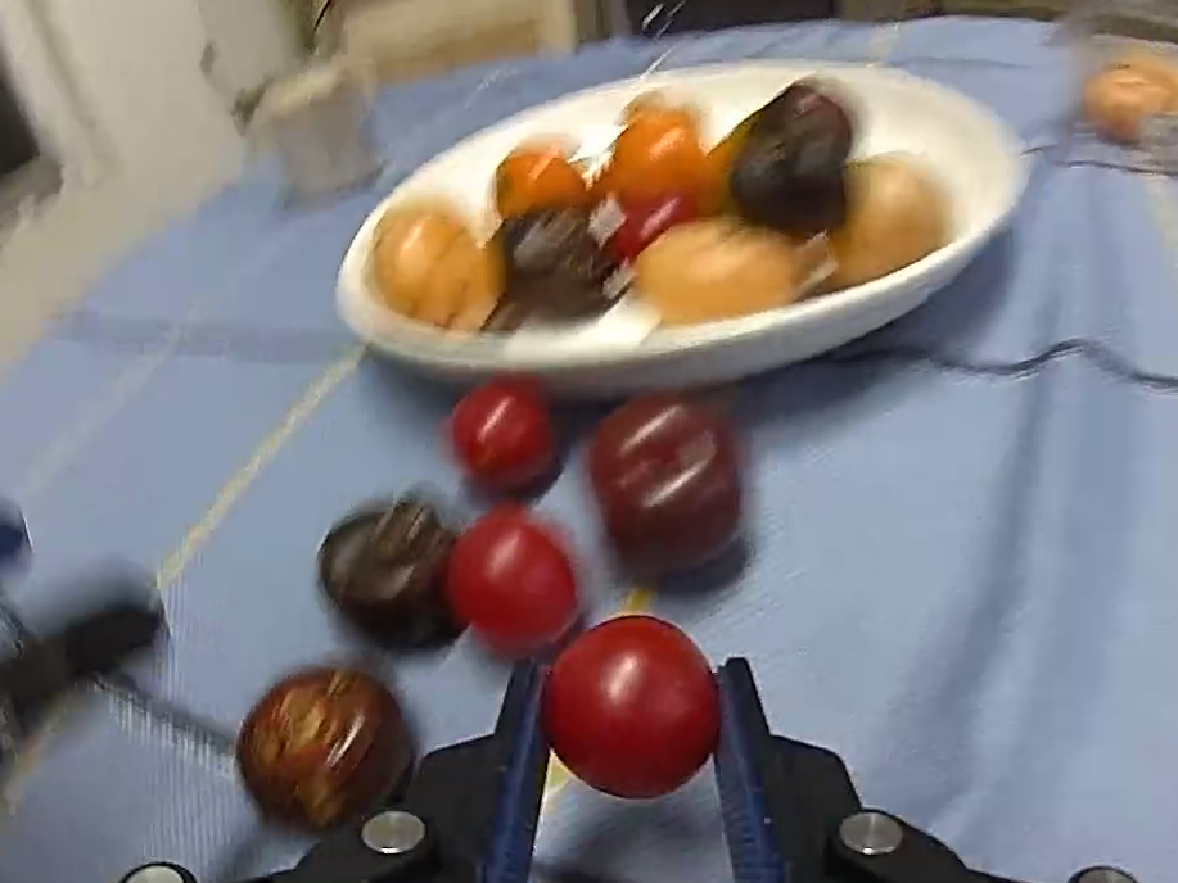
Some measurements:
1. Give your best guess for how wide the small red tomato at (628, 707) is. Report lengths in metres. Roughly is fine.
0.03 m
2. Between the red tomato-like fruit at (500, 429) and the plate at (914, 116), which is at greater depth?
the plate
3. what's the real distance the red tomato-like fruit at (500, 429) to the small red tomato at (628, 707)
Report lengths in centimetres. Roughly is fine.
11 cm
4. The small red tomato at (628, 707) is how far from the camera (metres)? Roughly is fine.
0.11 m
